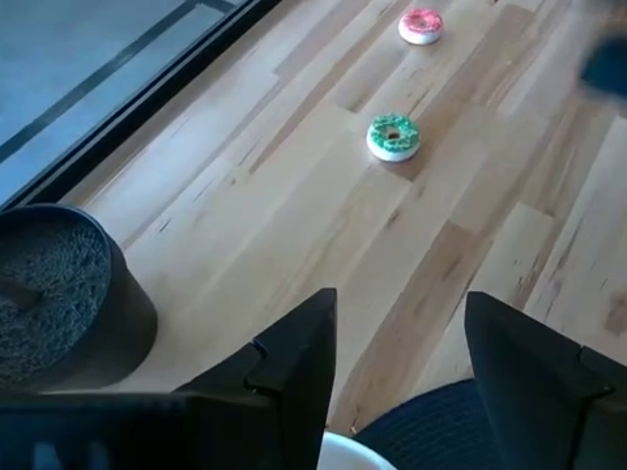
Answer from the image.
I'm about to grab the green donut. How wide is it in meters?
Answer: Roughly 0.046 m.
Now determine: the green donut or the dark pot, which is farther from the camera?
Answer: The green donut, it's more distant.
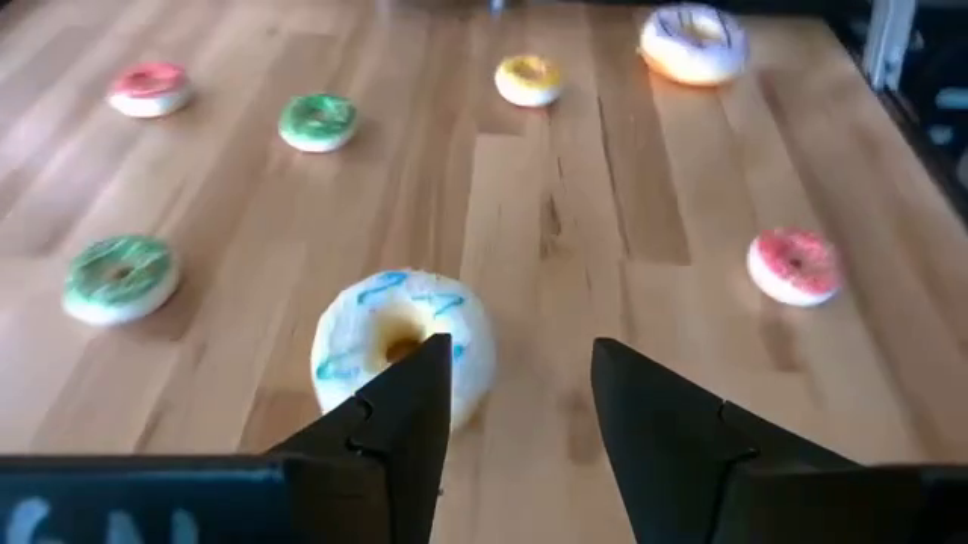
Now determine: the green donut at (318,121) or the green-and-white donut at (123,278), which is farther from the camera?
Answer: The green donut, it's more distant.
